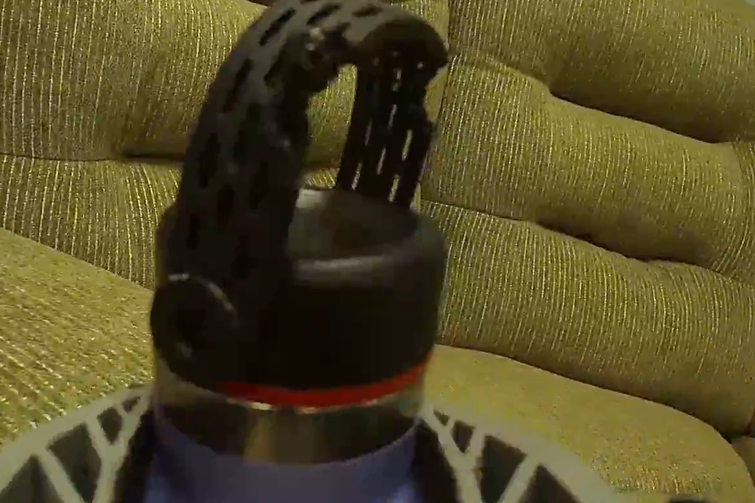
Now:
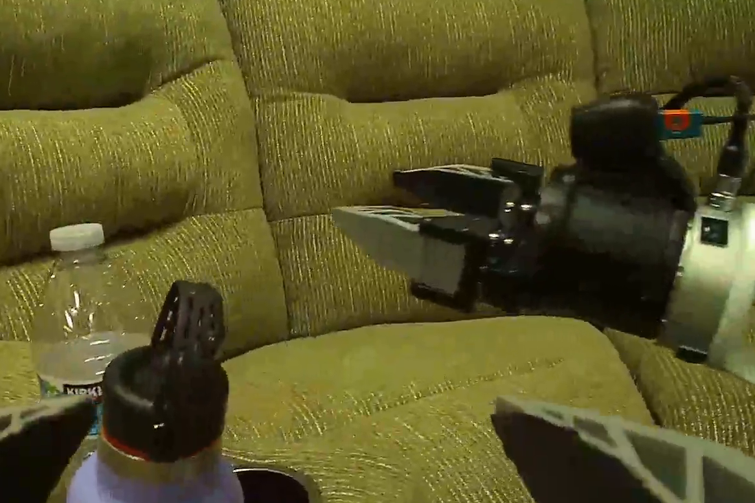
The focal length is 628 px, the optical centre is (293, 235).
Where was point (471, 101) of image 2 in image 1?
[689, 143]
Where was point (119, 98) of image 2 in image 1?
hidden
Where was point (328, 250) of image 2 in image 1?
[475, 258]
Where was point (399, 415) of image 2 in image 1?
out of view
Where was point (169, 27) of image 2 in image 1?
out of view
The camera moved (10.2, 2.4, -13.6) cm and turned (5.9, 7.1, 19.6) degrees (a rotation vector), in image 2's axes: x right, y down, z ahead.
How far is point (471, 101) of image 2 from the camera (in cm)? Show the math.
Match in image 1: (689, 143)
Lens distortion: too large to triangulate
Depth ≈ 115.6 cm
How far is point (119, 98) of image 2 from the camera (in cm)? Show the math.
Match in image 1: hidden, so can't triangulate
Depth ≈ 94.7 cm
